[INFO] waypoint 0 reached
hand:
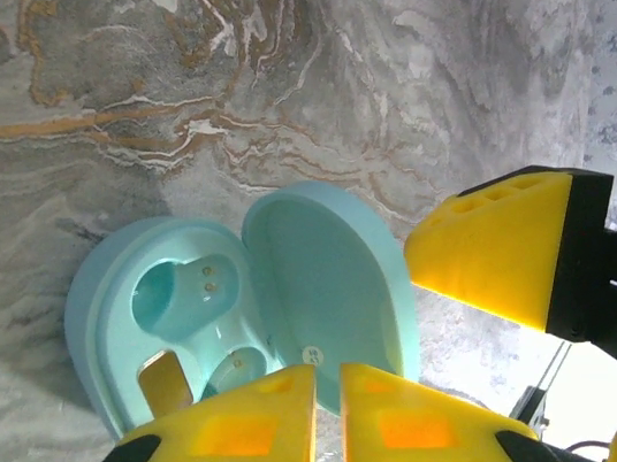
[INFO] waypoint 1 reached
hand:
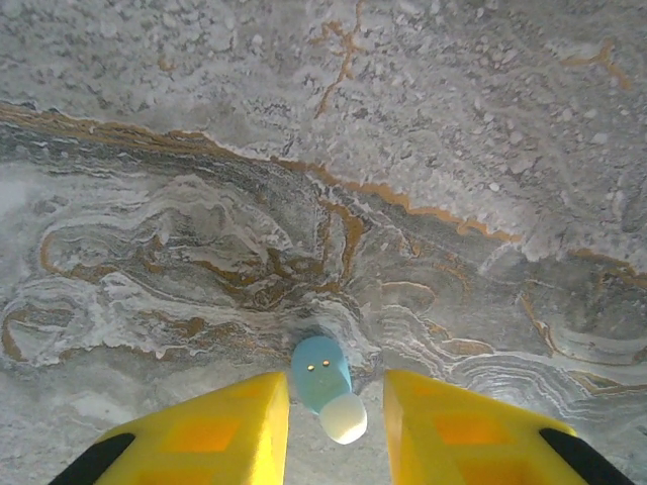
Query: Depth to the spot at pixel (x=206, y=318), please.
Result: 106 mm.
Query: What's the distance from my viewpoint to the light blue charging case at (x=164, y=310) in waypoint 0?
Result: 89 mm.
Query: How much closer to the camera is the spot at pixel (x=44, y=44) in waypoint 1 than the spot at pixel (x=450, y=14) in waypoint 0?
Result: 125 mm.
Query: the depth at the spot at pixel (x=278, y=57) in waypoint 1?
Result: 89 mm.
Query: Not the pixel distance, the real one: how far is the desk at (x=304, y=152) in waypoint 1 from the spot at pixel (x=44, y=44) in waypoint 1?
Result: 59 mm.
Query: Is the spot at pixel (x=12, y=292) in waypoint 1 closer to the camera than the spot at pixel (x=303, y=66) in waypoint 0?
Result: Yes.
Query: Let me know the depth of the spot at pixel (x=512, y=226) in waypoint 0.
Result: 146 mm.
